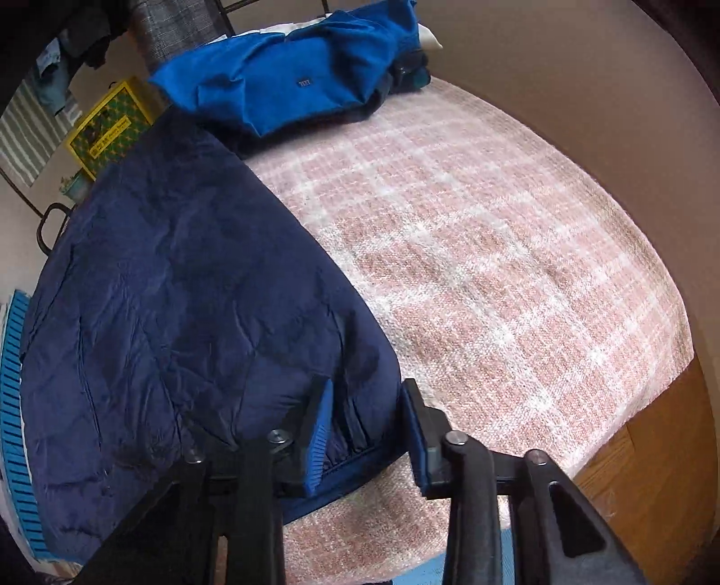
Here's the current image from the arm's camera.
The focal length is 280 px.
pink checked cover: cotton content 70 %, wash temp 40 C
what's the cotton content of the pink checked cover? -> The pink checked cover is 70 % cotton.
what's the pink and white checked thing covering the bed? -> a blanket or bedspread
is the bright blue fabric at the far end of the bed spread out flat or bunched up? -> bunched up
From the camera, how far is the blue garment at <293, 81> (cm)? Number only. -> 18.6
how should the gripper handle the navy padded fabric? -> Pinch it lightly by an edge and lift slowly so it doesn't snag or tear.
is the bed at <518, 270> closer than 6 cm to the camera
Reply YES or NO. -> NO
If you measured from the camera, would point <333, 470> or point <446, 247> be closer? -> point <333, 470>
